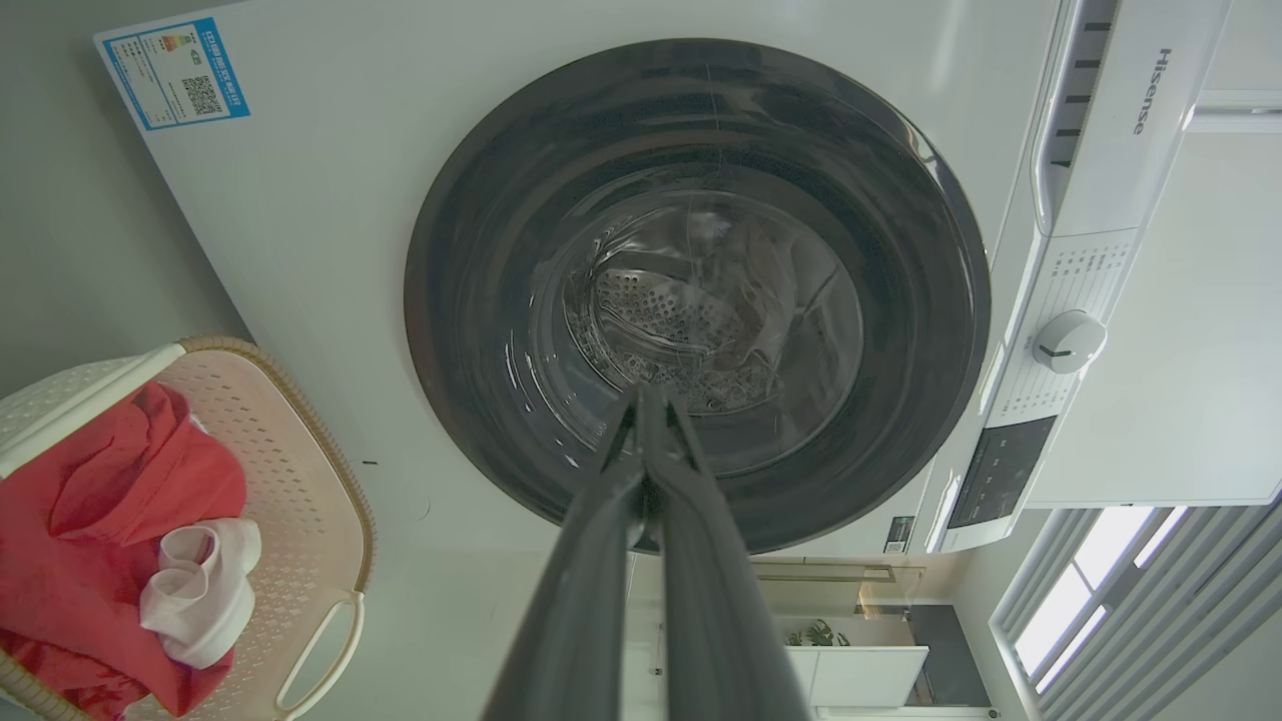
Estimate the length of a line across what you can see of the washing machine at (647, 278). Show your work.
Physical size ≈ 79.8 cm
Edge pixels: (220, 278), (1124, 278)
Apparent size = 1124 - 220 = 904 px
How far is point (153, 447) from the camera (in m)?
0.35
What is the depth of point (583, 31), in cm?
31.5
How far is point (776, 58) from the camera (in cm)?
30.5
